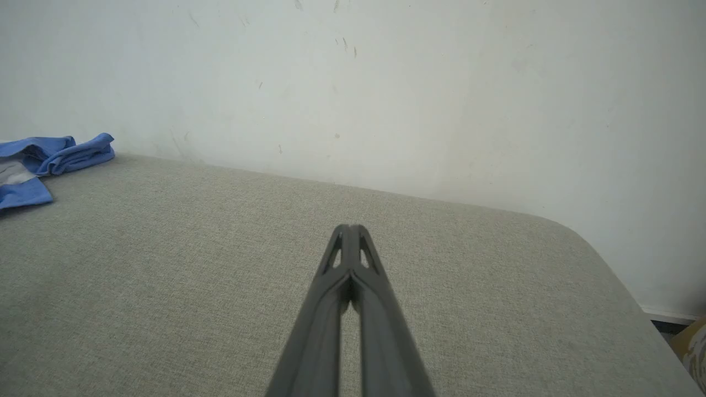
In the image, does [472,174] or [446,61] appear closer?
[446,61]

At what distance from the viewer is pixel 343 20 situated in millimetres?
432

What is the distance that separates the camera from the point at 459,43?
0.418 meters

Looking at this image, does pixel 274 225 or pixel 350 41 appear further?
pixel 350 41

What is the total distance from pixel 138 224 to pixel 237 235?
11.9cm

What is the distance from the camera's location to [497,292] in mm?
288

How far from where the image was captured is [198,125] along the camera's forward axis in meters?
0.597

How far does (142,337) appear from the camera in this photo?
0.216 metres

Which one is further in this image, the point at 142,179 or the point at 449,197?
the point at 449,197

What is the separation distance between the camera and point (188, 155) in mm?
648

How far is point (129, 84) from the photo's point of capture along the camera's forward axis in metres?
0.572

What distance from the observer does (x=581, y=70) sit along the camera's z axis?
40.2 cm

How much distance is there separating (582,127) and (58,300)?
0.717 metres

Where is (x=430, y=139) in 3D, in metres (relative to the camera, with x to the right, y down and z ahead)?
(0.150, -0.107, 0.511)

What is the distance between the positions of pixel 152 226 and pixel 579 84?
63.5 cm

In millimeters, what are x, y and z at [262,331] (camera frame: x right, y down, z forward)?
(-73, 113, 228)

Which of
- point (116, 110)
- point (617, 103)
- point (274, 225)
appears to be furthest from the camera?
point (116, 110)

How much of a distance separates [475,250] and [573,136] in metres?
0.303

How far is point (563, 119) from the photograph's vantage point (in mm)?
445

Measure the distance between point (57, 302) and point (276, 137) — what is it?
0.419 m

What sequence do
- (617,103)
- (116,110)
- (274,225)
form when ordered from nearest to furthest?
(274,225) < (617,103) < (116,110)

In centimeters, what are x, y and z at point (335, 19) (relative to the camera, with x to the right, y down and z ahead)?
(-2.3, -28.5, 43.4)

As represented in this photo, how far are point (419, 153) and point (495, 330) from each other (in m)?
0.350
